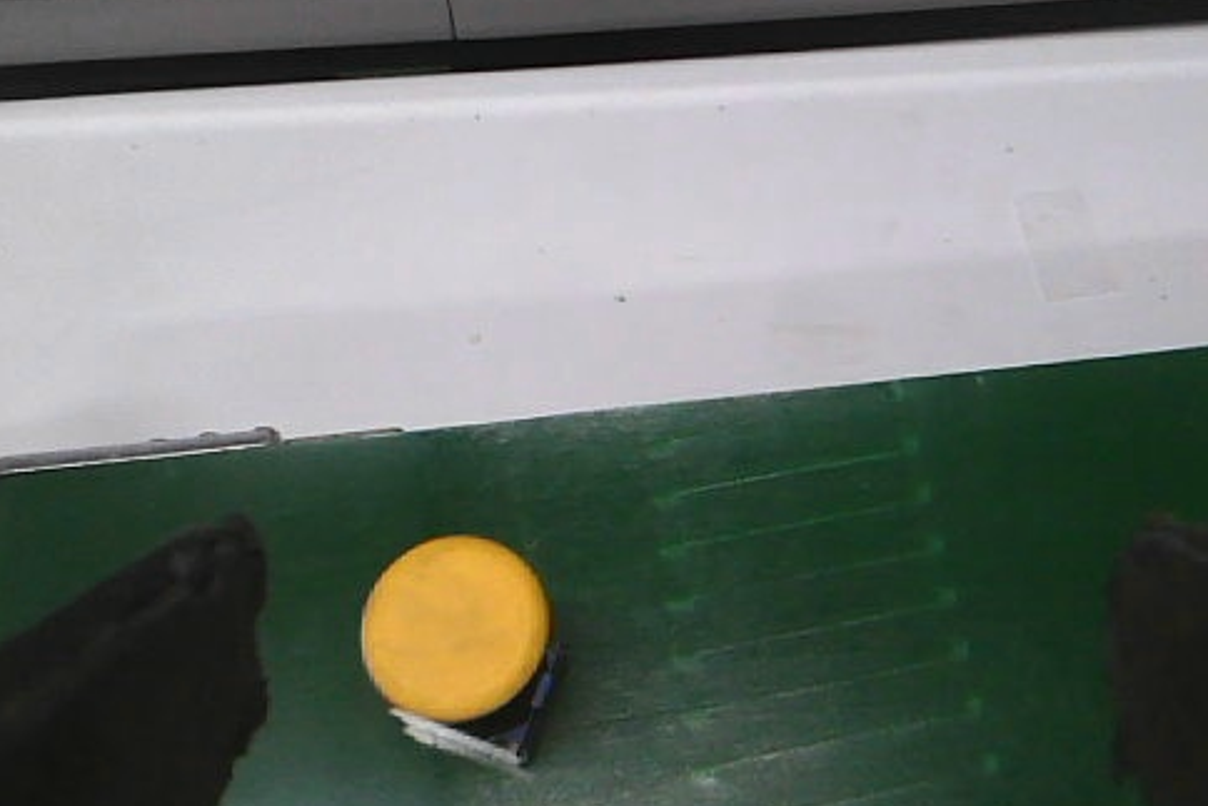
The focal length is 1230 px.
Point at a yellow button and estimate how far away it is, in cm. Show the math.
Pixel: (457, 612)
Edges: (426, 714), (485, 539)
Apparent size = sqrt((485 - 426)^2 + (714 - 539)^2) = 185 px
Real size ≈ 3.6 cm
Distance from the camera = focal length * real size / apparent size = 1230 * 3.6 / 185 = 23.9 cm
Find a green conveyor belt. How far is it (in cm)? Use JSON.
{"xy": [829, 729], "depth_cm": 32.3}
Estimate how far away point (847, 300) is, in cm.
46.0
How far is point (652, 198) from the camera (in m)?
0.473
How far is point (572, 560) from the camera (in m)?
0.338
